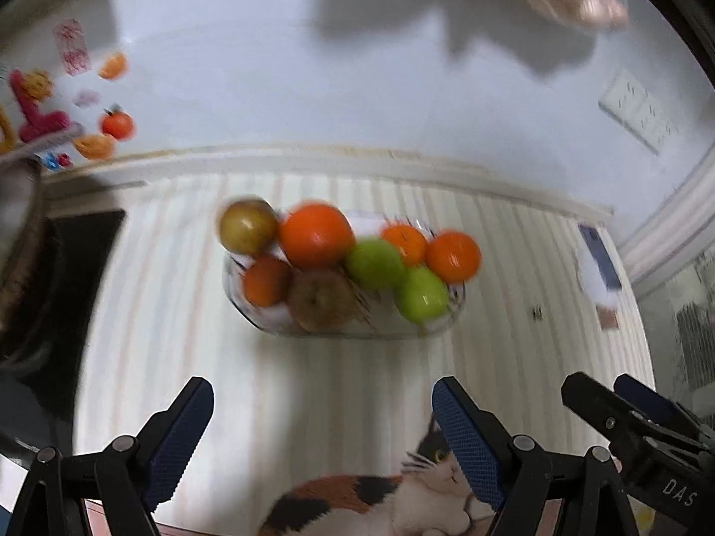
### Do you know how wide the brown fruit at <320, 301> is? Give it in mm.
approximately 64 mm

### Find the distance between the brown fruit at <320, 301> and the camera. Give it in mm.
approximately 275 mm

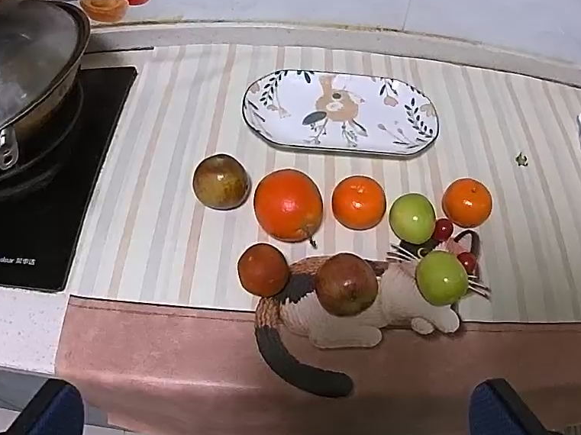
### Find the distance between the green apple at <414, 217> and the camera. Give it in mm.
approximately 532 mm

